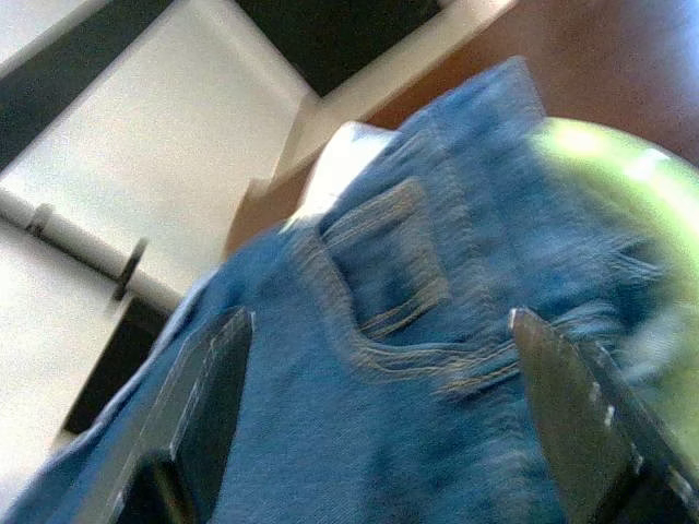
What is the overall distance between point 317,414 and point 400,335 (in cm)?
4.4

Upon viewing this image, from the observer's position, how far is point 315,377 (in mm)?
183

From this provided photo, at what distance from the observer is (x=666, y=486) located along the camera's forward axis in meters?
0.061

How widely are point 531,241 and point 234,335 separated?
117mm

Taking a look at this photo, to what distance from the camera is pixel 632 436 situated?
0.067 metres

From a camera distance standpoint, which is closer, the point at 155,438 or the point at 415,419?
the point at 155,438

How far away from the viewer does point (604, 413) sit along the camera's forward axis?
0.072 m

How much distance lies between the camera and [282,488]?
15.9 centimetres

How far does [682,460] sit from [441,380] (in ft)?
0.309

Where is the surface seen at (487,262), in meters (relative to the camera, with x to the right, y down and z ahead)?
(0.053, 0.001, 0.170)

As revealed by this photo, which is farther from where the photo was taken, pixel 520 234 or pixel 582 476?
pixel 520 234

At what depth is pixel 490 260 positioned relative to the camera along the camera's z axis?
0.170m

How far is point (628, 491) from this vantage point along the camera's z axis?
6.6 cm

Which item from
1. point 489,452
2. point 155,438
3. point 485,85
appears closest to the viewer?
point 155,438

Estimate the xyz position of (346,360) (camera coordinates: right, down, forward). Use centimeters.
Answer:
(-0.1, 4.1, 18.1)

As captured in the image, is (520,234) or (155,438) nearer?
(155,438)

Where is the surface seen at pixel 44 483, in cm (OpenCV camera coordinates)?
(-14.7, 10.7, 21.3)

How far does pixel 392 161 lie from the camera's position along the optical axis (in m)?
0.209

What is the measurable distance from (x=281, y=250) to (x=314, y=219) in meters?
0.024

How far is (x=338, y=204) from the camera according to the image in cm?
22.0

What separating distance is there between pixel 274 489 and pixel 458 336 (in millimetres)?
86

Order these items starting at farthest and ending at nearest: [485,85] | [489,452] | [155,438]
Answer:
[485,85] > [489,452] > [155,438]

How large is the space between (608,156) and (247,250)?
185 millimetres
